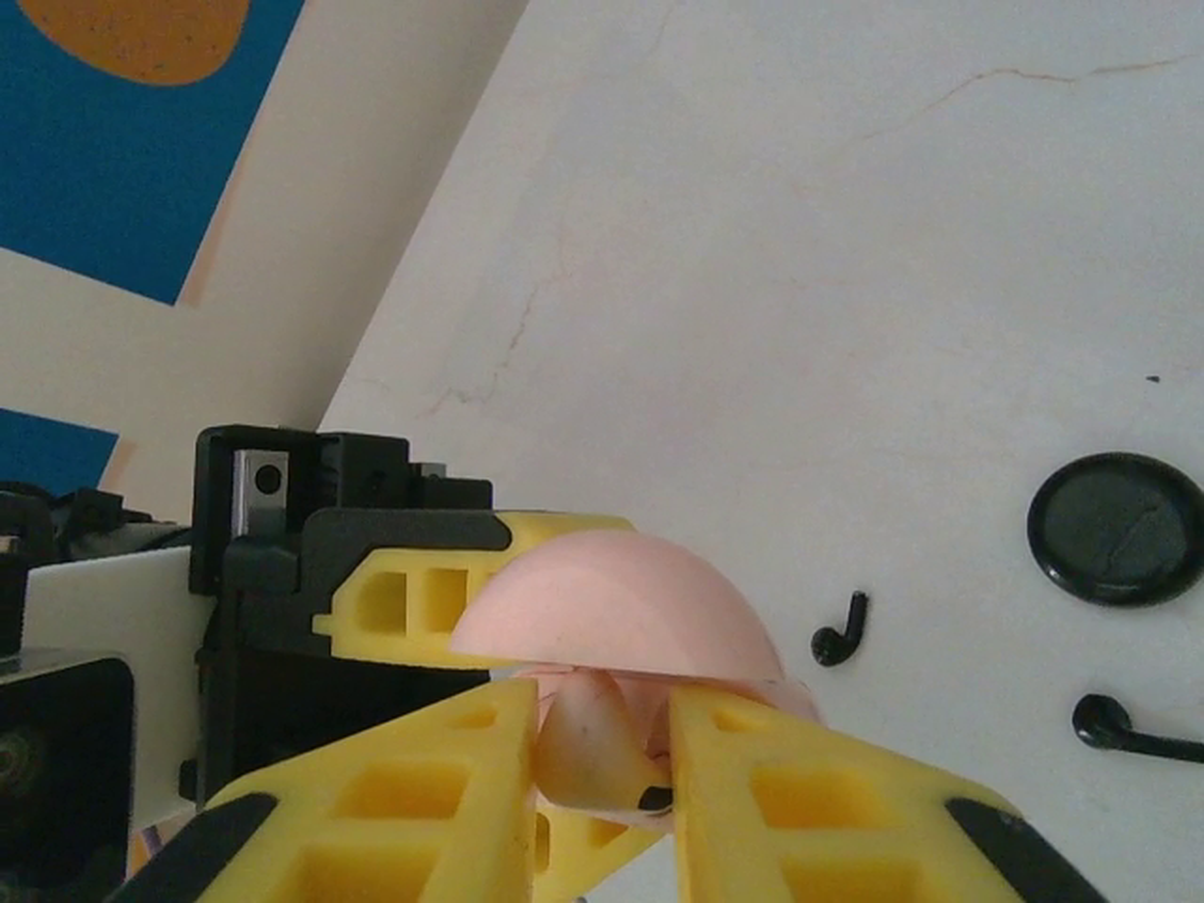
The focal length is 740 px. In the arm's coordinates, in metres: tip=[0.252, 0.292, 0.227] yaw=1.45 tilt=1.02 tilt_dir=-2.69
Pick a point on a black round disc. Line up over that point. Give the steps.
Black round disc: at (1114, 529)
Spot straight below the gripper: (608, 715)
Error right in the picture ~ 0.038 m
Error up in the picture ~ 0.054 m
Picture right, in the arm's axes = (cos(yaw), sin(yaw)) = (cos(1.45), sin(1.45)) = (0.121, 0.993)
Picture up, in the arm's axes = (-sin(yaw), cos(yaw)) = (-0.993, 0.121)
Move = error right * picture right + error up * picture up = 0.038 * (0.121, 0.993) + 0.054 * (-0.993, 0.121) = (-0.049, 0.044) m
Goal = tip + move = (0.252, 0.292) + (-0.049, 0.044) = (0.203, 0.336) m
Length of the move = sqrt((-0.049)**2 + 0.044**2) = 0.066 m
Lined up before the move (within 0.02 m)? 0.066 >= 0.02, so no
